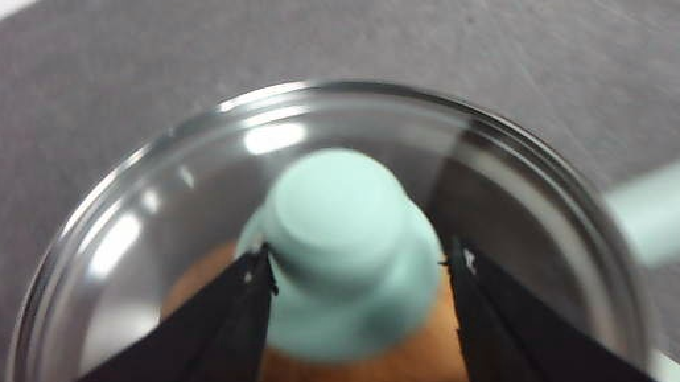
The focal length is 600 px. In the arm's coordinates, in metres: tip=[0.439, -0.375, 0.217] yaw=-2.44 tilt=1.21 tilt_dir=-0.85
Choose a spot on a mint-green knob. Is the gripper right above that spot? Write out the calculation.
Mint-green knob: at (346, 237)
Going straight down, the gripper lands at: (367, 261)
Offset right in the picture ≈ -0.003 m
Offset up in the picture ≈ 0.003 m
Picture right, in the arm's axes = (cos(yaw), sin(yaw)) = (cos(-2.44), sin(-2.44)) = (-0.764, -0.645)
Picture up, in the arm's axes = (-sin(yaw), cos(yaw)) = (0.645, -0.764)
Move = offset right · picture right + offset up · picture up = -0.003 · (-0.764, -0.645) + 0.003 · (0.645, -0.764) = (0.004, 0.000) m
Goal = tip + move = (0.439, -0.375) + (0.004, 0.000) = (0.443, -0.375) m
Length of the move = √(0.004² + 0.000²) = 0.004 m
Lined up (within 0.02 m)? 0.004 < 0.02, so yes
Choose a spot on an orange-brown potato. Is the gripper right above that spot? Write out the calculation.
Orange-brown potato: at (366, 381)
Going straight down, the gripper lands at: (367, 261)
Offset right in the picture ≈ -0.003 m
Offset up in the picture ≈ -0.009 m
Picture right, in the arm's axes = (cos(yaw), sin(yaw)) = (cos(-2.44), sin(-2.44)) = (-0.764, -0.645)
Picture up, in the arm's axes = (-sin(yaw), cos(yaw)) = (0.645, -0.764)
Move = offset right · picture right + offset up · picture up = -0.003 · (-0.764, -0.645) + (-0.009) · (0.645, -0.764) = (-0.004, 0.009) m
Goal = tip + move = (0.439, -0.375) + (-0.004, 0.009) = (0.435, -0.366) m
Length of the move = √((-0.004)² + 0.009²) = 0.010 m
Lined up (within 0.02 m)? 0.010 < 0.02, so yes
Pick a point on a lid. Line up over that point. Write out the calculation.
Lid: at (196, 183)
Going straight down, the gripper lands at: (367, 261)
Offset right in the picture ≈ -0.058 m
Offset up in the picture ≈ 0.061 m
Picture right, in the arm's axes = (cos(yaw), sin(yaw)) = (cos(-2.44), sin(-2.44)) = (-0.764, -0.645)
Picture up, in the arm's axes = (-sin(yaw), cos(yaw)) = (0.645, -0.764)
Move = offset right · picture right + offset up · picture up = -0.058 · (-0.764, -0.645) + 0.061 · (0.645, -0.764) = (0.084, -0.009) m
Goal = tip + move = (0.439, -0.375) + (0.084, -0.009) = (0.523, -0.384) m
Length of the move = √(0.084² + (-0.009)²) = 0.084 m
Lined up already (within 0.02 m)? 0.084 ≥ 0.02, so no
